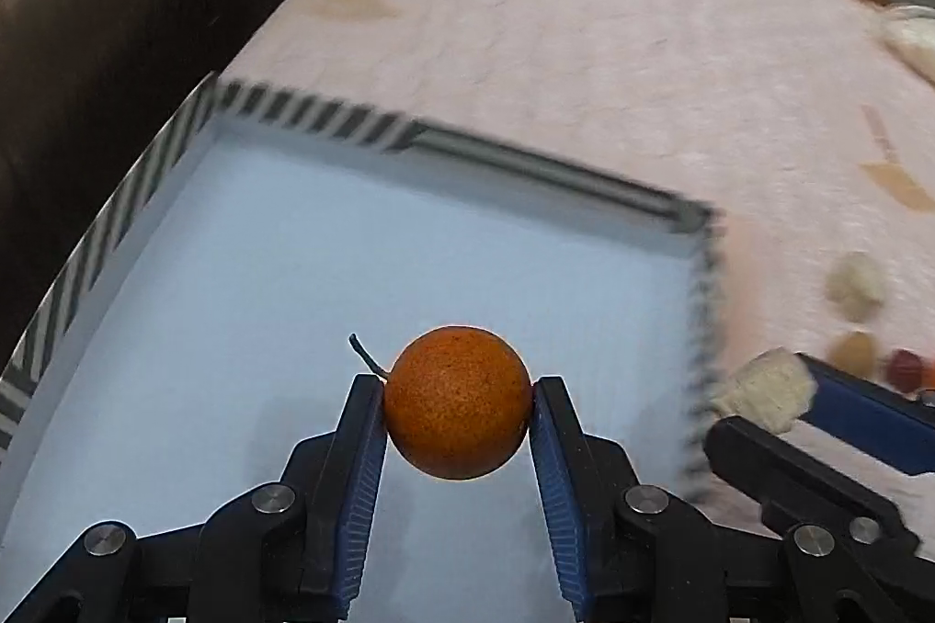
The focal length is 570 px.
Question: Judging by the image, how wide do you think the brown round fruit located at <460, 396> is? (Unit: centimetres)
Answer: Around 2.9cm across.

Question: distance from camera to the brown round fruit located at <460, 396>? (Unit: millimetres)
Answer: I'd say 103mm.

